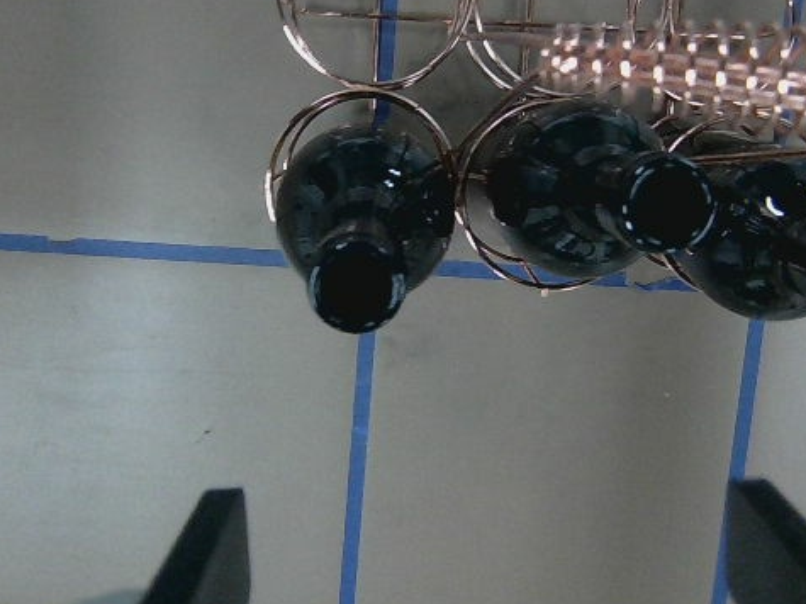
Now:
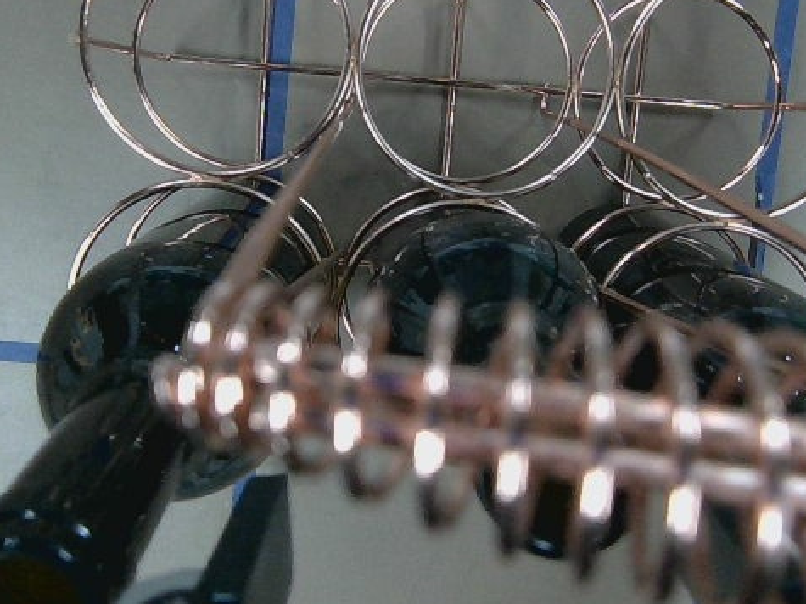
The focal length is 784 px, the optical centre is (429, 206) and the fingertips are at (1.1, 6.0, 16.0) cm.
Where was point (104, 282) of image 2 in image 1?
[311, 157]
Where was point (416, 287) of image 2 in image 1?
[531, 153]
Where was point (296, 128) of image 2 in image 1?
[403, 64]
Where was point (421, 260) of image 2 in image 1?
[533, 134]
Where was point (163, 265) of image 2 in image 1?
[350, 139]
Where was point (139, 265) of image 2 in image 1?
[333, 142]
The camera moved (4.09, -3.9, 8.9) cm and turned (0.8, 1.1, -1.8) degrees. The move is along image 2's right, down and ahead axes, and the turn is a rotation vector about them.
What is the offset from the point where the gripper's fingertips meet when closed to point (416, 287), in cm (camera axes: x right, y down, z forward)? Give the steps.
Match in image 1: (531, 153)
Lens distortion: small
Corrected for the turn = (531, 153) rotated by (-0.8, -1.1, 1.8) degrees = (517, 167)
Shift in y = 167 − 287 = -120 px
Pixels from centre = 167 − 206 = -39 px
Depth = (focal length × move down − pixels from centre × move ahead) / shift = (784 × (-3.9) − (-39) × 8.9) / (-120) = (-3057.6 − (-347.1)) / (-120) = -2710.5 / (-120) = 22.6 cm
Right of the camera = (x − centre x) × depth / focal length = (416 − 429) × 22.6 / 784 = -0.4 cm
Down from the camera = (y − centre y) × depth / focal length = (287 − 206) × 22.6 / 784 = 2.3 cm
From the fingertips = (right, down, depth) − fingertips = (-0.4, 2.3, 22.6) − (1.1, 6.0, 16.0) = (-1.5, -3.7, 6.6) cm
Between the fingers? no
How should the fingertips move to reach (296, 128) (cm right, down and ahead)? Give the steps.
Match in image 1: (403, 64)
Lens distortion: small
Corrected for the turn = (403, 64) rotated by (-0.8, -1.1, 1.8) degrees = (392, 74)
Shift in x = 392 − 296 = 96 px
Pixels from centre = 392 − 429 = -37 px
Depth = (focal length × move right − pixels from centre × move ahead) / shift = (784 × 4.09 − (-37) × 8.9) / 96 = (3206.56 − (-329.3)) / 96 = 3535.86 / 96 = 36.8 cm
Right of the camera = (x − centre x) × depth / focal length = (296 − 429) × 36.8 / 784 = -6.2 cm
Down from the camera = (y − centre y) × depth / focal length = (128 − 206) × 36.8 / 784 = -3.7 cm
From the fingertips = (right, down, depth) − fingertips = (-6.2, -3.7, 36.8) − (1.1, 6.0, 16.0) = (-7.3, -9.7, 20.8) cm
Between the fingers? no
